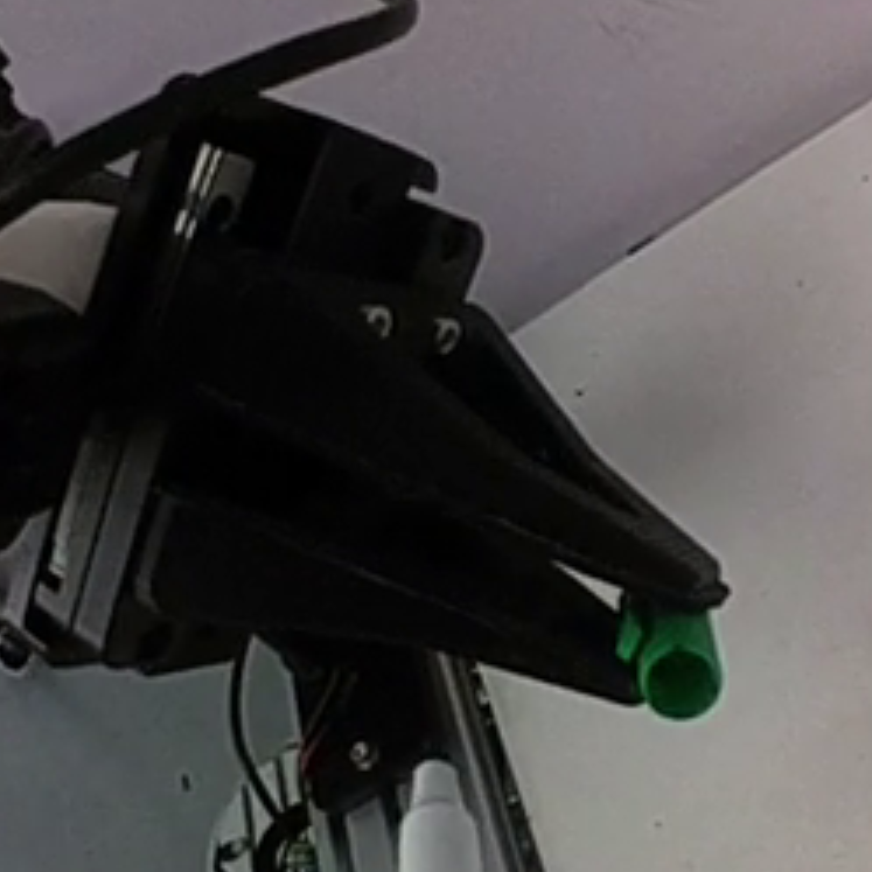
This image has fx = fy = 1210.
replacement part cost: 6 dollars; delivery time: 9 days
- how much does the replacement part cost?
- the replacement part costs 6 dollars.
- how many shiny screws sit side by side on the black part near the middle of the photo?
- there are two screws side by side there.
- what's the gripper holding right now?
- it's holding a small green hollow tube that looks like a marker cap.
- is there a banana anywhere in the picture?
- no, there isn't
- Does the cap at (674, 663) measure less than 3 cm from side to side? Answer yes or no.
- yes
